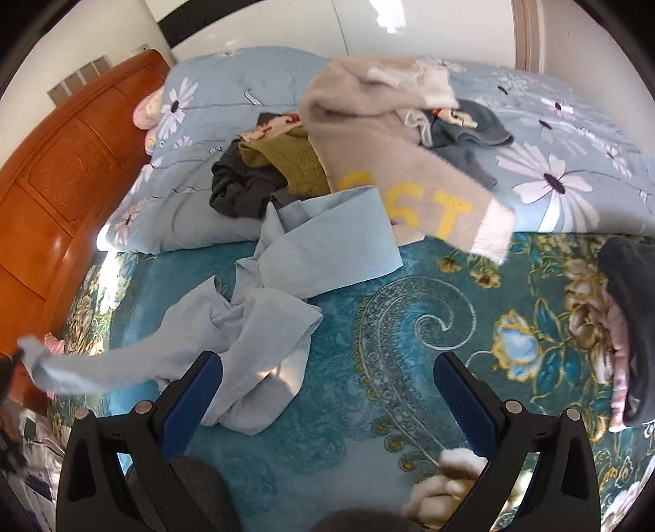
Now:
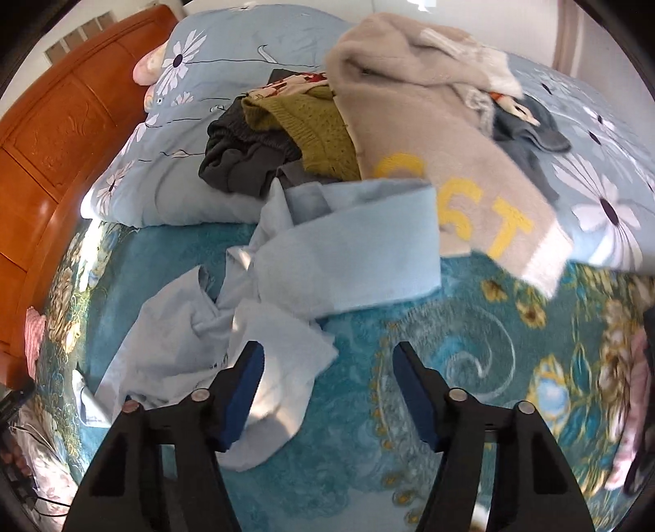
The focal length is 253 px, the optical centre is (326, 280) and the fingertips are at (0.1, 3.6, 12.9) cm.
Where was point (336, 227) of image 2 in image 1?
[314, 230]
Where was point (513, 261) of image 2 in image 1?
[460, 239]
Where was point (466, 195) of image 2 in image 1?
[410, 194]
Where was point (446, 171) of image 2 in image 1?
[390, 179]
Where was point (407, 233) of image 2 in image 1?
[366, 228]
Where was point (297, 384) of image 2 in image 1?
[295, 351]
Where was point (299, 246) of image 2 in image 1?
[290, 247]
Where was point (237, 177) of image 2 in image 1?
[240, 205]
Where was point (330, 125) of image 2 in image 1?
[306, 157]
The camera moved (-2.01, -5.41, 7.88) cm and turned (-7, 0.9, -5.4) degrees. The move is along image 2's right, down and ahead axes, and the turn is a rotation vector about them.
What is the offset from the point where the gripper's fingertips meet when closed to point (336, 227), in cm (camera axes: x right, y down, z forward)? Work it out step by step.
In image 1: (314, 230)
Lens distortion: small
With the camera's turn undone = (314, 230) rotated by (7, -0.9, 5.4) degrees = (316, 196)
Shift in y = 196 - 227 = -31 px
Pixels from centre = 196 - 280 = -84 px
Depth = (focal length * move down - pixels from centre * move ahead) / shift = (253 * (-5.41) - (-84) * 7.88) / (-31) = (-1368.73 - (-661.92)) / (-31) = -706.81 / (-31) = 22.8 cm
Right of the camera = (x - centre x) * depth / focal length = (336 - 326) * 22.8 / 253 = 0.9 cm
Down from the camera = (y - centre y) * depth / focal length = (227 - 280) * 22.8 / 253 = -4.8 cm
Offset = (right, down, depth) - fingertips = (0.9, -4.8, 22.8) - (0.1, 3.6, 12.9) = (0.8, -8.4, 9.9) cm
Between the fingers? no
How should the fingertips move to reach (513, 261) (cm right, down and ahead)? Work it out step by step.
In image 1: (460, 239)
Lens distortion: too large to triangulate
Depth ≈ 21.5 cm
Right of the camera ≈ 20.0 cm
Down from the camera ≈ -2.1 cm
Offset = (right, down, depth) - fingertips = (20.0, -2.1, 21.5) - (0.1, 3.6, 12.9) = (19.9, -5.7, 8.6) cm
Between the fingers? no
